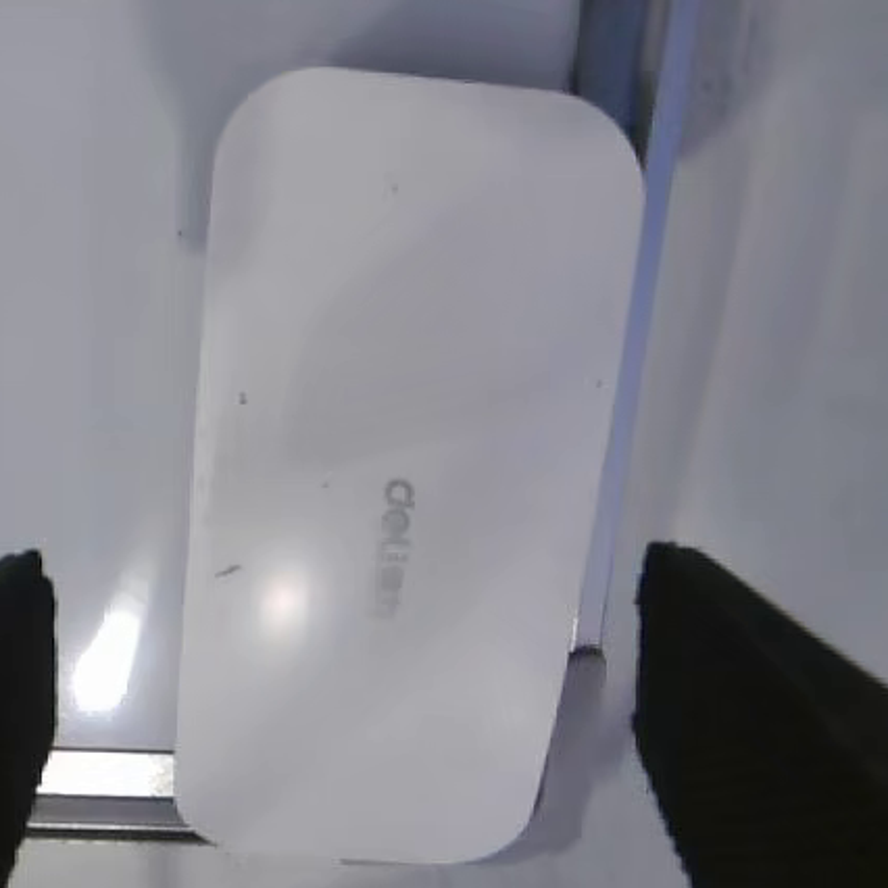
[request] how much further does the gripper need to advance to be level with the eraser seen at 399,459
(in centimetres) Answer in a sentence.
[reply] In the gripper's forward direction, the gap from the tips to the eraser seen at 399,459 measures 3.9 centimetres.
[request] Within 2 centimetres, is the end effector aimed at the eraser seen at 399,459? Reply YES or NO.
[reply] YES
